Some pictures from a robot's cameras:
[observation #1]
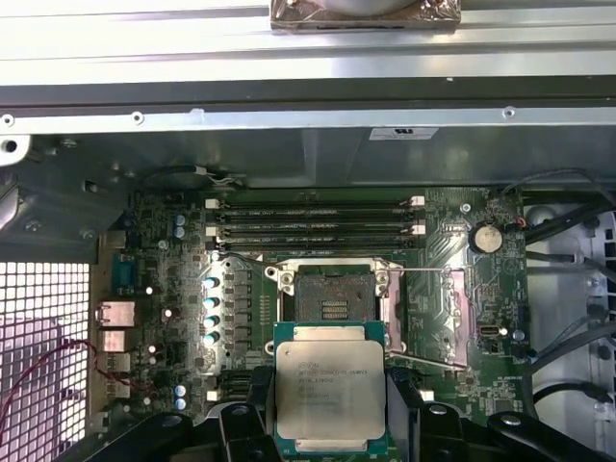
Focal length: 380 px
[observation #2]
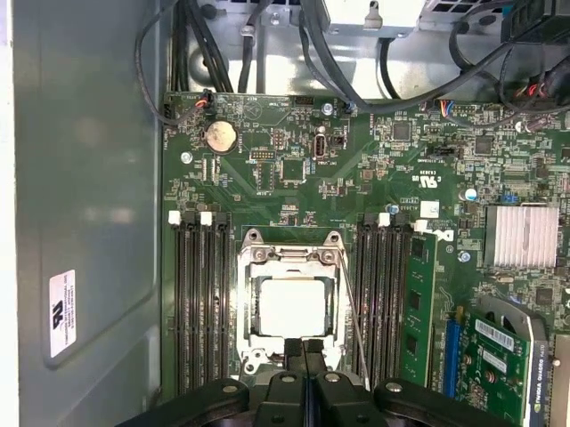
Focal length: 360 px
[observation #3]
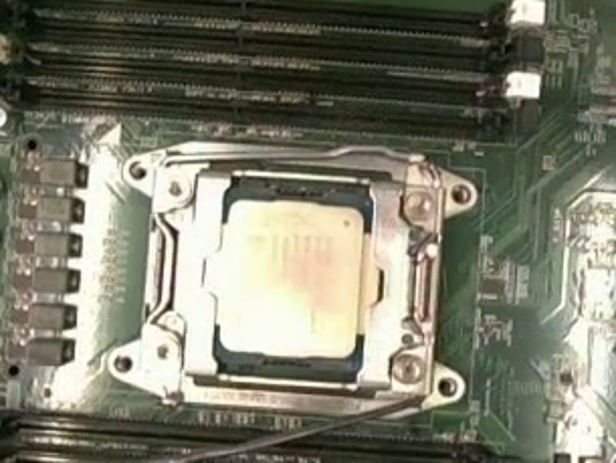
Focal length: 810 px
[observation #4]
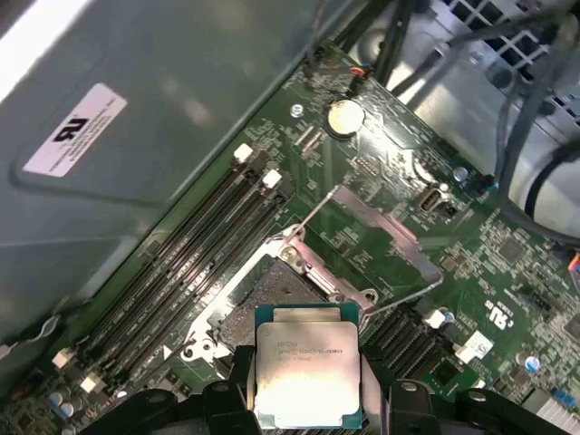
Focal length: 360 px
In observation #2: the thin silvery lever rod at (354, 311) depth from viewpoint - 24cm
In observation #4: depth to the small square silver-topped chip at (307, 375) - 15cm
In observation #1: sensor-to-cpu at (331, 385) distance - 15cm
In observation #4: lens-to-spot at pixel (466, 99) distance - 22cm
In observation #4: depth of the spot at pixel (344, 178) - 21cm
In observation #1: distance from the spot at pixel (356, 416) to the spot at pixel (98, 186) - 18cm
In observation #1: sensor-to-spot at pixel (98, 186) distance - 21cm
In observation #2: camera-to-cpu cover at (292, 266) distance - 24cm
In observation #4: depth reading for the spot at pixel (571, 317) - 21cm
